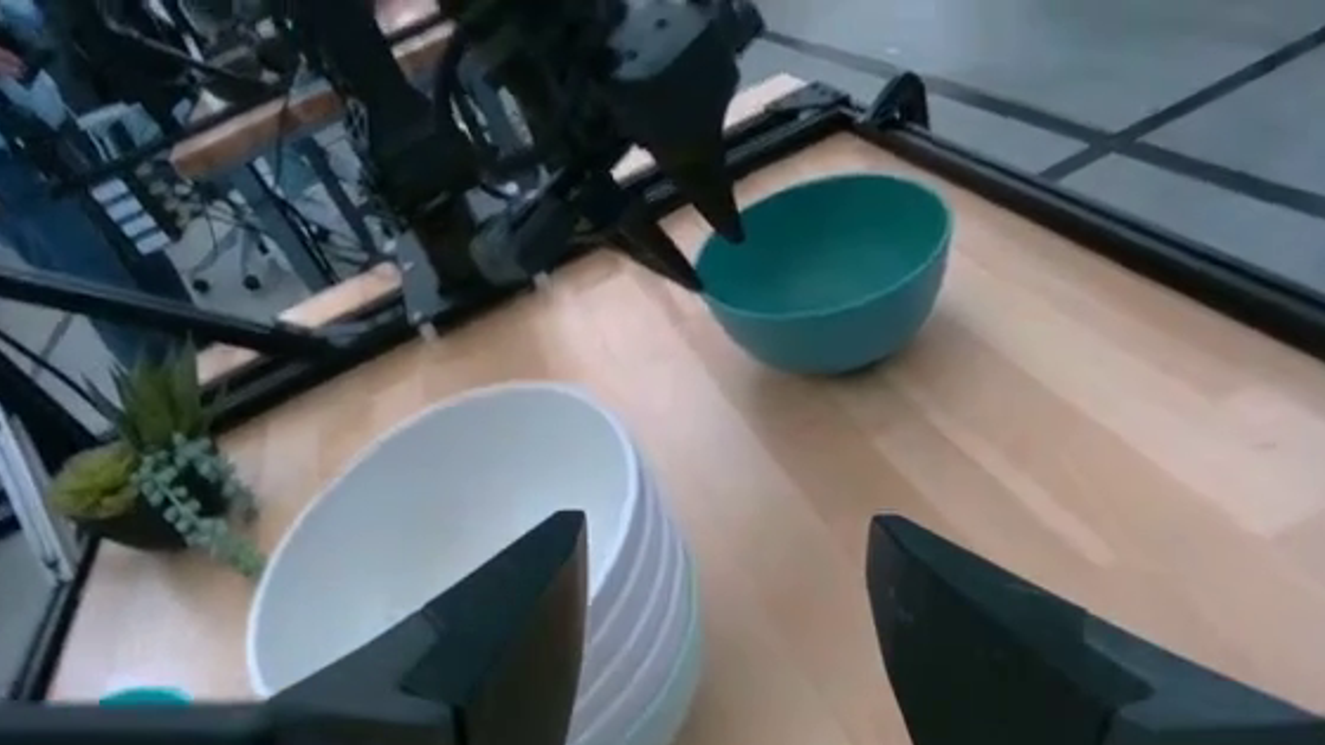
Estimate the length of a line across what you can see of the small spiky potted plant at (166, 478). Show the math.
Physical size: about 10.4 cm
Opposite edges: (75, 517), (221, 456)
Size in the image = sqrt((221 - 75)^2 + (517 - 456)^2) = 158 px
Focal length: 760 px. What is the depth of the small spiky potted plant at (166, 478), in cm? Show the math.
Distance from the camera = focal length * physical size / size in the image = 760 * 10.4 / 158 = 50.0 cm
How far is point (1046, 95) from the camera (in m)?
2.543
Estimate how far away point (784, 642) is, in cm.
34.4
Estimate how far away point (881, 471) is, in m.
0.397
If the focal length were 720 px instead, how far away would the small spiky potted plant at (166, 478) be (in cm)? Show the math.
Distance from the camera = focal length * physical size / size in the image = 720 * 10.4 / 158 = 47.4 cm
